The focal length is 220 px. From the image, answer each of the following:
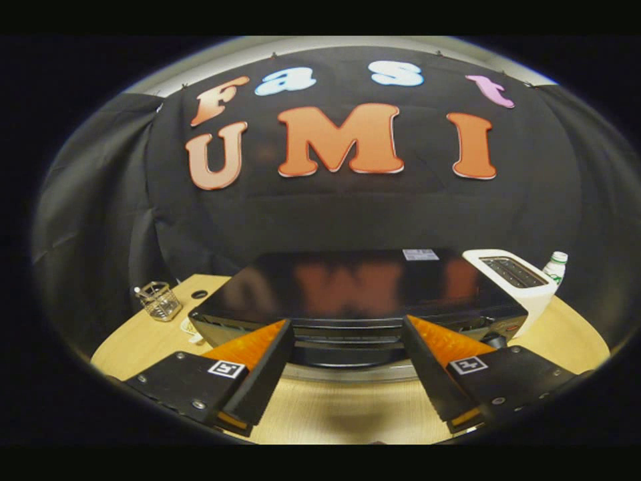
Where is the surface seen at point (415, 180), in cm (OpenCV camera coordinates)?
(25.6, -19.4, 54.0)

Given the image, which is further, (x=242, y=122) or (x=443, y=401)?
(x=242, y=122)

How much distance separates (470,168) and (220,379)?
69.5cm

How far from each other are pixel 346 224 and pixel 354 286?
397 mm

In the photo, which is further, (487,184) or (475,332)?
(487,184)

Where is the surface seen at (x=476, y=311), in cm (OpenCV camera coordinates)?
(15.4, 8.1, 16.7)

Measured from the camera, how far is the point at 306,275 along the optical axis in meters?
0.307

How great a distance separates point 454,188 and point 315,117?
1.504 ft

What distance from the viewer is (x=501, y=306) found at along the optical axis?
0.161 m

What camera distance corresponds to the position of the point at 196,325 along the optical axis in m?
0.227

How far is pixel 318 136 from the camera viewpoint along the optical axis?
1.830 ft

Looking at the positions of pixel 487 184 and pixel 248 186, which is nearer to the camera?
pixel 487 184

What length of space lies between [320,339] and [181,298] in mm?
700

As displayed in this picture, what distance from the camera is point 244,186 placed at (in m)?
0.675

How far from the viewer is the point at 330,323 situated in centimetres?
19.3

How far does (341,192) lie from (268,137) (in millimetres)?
306

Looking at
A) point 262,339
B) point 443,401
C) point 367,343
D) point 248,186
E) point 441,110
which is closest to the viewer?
point 443,401

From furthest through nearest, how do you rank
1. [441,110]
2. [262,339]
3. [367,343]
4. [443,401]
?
[441,110], [367,343], [262,339], [443,401]

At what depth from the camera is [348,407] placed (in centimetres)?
22.6

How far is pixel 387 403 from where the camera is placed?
21.6cm

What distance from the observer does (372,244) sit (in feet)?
2.099

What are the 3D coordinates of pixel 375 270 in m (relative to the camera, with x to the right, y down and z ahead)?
(0.078, 0.048, 0.301)

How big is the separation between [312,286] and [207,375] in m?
0.209
